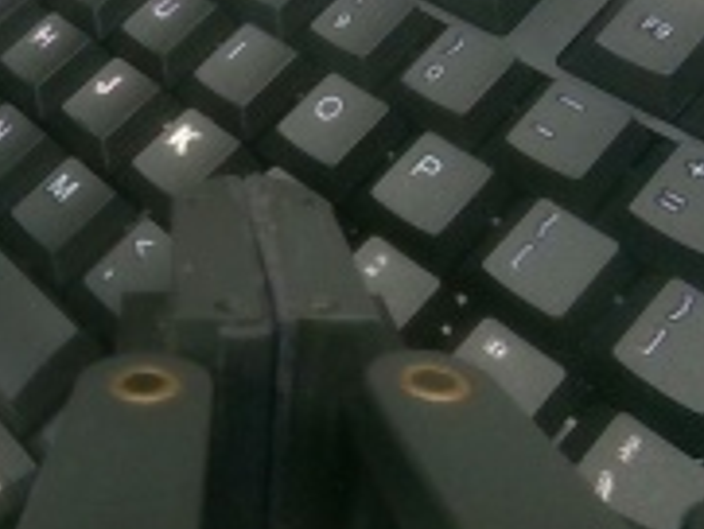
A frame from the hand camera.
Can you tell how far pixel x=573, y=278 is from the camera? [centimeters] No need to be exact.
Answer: 12 cm
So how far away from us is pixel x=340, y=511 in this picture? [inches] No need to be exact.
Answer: 3 in
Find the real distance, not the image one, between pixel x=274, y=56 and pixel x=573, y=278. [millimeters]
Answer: 58 mm
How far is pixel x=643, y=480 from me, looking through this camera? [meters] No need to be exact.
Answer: 0.11 m
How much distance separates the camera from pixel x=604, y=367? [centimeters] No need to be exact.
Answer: 12 cm
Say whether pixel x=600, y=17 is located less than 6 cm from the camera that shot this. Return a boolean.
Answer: false
